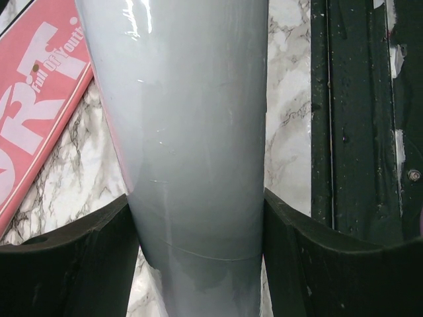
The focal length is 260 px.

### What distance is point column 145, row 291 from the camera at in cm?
30.1 centimeters

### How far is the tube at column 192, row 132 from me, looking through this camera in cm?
7.8 centimeters

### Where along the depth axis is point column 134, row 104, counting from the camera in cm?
7.5 centimeters

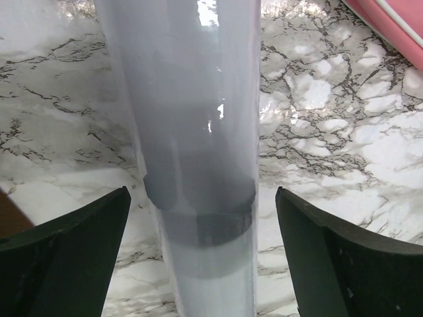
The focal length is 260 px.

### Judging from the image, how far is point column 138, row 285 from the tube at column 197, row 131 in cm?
18.0 centimeters

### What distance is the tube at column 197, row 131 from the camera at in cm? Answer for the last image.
11.5 centimeters

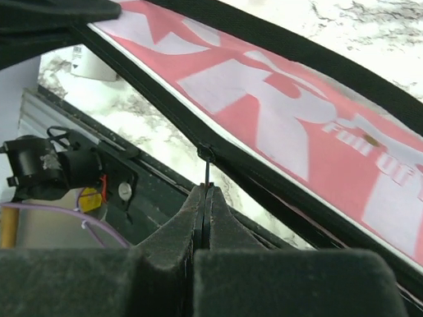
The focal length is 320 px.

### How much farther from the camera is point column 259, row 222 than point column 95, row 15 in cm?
19.6 centimeters

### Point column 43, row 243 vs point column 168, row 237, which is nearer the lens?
point column 168, row 237

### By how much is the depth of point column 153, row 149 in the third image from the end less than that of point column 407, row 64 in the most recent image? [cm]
19.5 centimeters

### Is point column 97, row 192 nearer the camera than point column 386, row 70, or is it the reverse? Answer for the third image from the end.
point column 386, row 70

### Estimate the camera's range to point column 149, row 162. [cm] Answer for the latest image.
49.5 centimeters

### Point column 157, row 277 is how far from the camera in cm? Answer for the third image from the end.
11.2 centimeters

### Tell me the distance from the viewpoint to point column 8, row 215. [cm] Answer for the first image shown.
33.6 centimeters

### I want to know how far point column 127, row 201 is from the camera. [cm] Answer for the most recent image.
51.4 centimeters

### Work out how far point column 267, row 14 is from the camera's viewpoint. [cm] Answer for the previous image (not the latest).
14.5 centimeters

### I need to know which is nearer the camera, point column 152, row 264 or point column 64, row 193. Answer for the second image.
point column 64, row 193

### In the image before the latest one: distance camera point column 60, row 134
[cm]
15.0 centimeters

